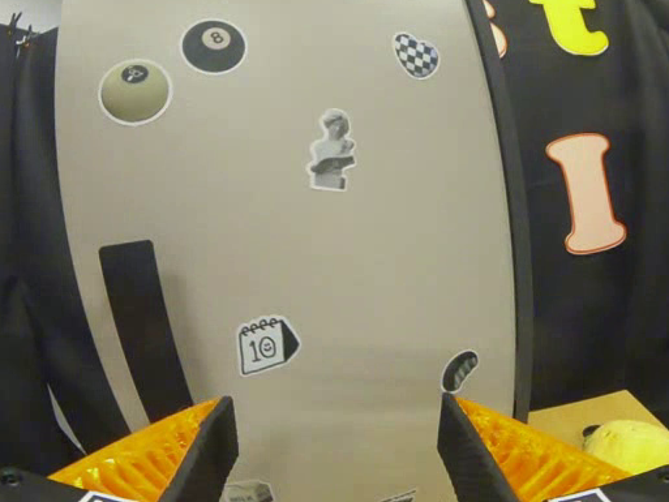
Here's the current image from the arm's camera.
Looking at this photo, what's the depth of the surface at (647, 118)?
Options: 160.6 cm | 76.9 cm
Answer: 76.9 cm
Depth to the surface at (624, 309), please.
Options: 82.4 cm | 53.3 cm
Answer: 82.4 cm
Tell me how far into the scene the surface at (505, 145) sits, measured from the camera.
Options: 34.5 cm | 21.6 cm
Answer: 34.5 cm
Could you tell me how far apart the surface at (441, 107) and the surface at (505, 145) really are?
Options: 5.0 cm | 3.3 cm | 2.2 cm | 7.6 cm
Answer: 7.6 cm
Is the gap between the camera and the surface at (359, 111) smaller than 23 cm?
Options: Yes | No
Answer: No
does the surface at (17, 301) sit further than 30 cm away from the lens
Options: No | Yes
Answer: Yes
